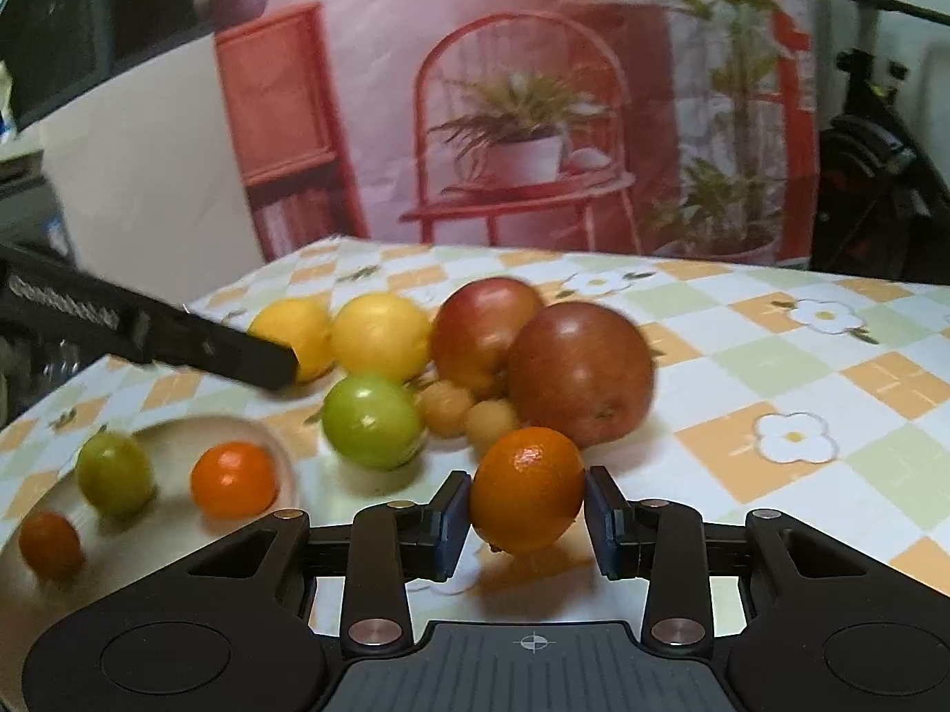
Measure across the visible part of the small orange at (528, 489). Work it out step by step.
Physical size ≈ 3.6 cm
Edges: (504, 550), (552, 430)
Apparent size = sqrt((552 - 504)^2 + (550 - 430)^2) = 129 px
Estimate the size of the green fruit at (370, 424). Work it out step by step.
Physical size ≈ 4.0 cm
Edges: (353, 460), (392, 381)
Apparent size = sqrt((392 - 353)^2 + (460 - 381)^2) = 88 px
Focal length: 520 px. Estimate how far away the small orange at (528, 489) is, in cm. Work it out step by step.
Distance = focal length * physical size / apparent size = 520 * 3.6 / 129 = 14.5 cm
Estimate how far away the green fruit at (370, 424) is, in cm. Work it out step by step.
Distance = focal length * physical size / apparent size = 520 * 4.0 / 88 = 23.6 cm
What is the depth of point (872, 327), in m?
0.284
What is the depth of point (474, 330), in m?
0.249
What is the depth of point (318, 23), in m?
0.688
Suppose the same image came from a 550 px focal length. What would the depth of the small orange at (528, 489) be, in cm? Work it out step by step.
Distance = focal length * physical size / apparent size = 550 * 3.6 / 129 = 15.3 cm
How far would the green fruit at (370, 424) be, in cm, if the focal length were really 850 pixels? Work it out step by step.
Distance = focal length * physical size / apparent size = 850 * 4.0 / 88 = 38.6 cm
